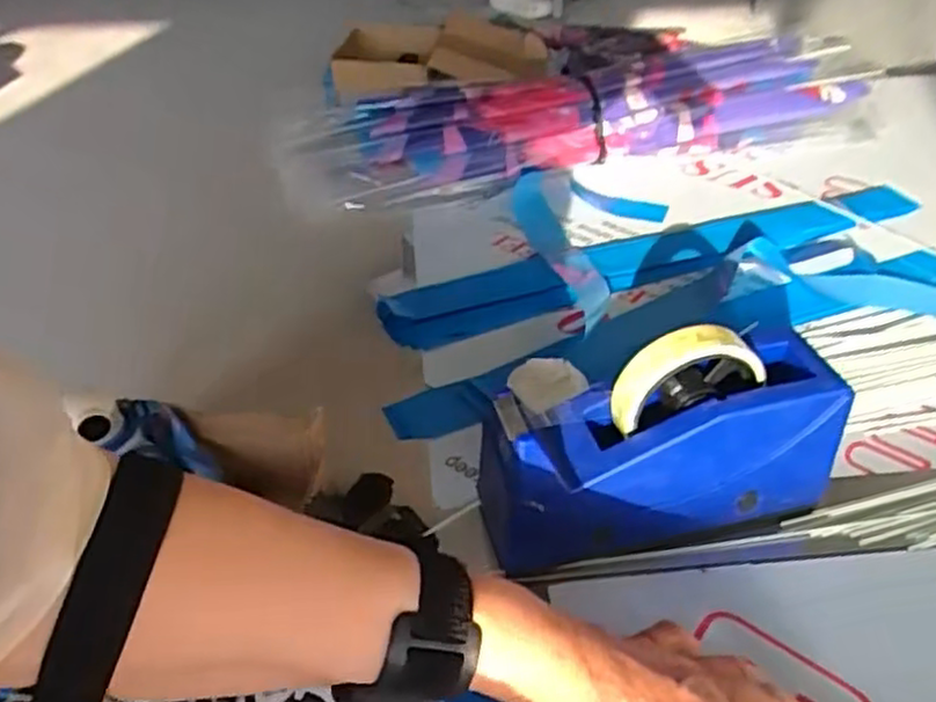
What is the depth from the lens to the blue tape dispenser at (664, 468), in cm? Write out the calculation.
Edges: (477, 489), (850, 409)
Physical span across the line of sight ≈ 22.1 cm
Span in pixels = √((850 - 477)² + (489 - 409)²) = 381 px
Focal length ≈ 790 px
Distance from the camera = focal length · physical span / span in pixels = 790 · 22.1 / 381 = 45.8 cm
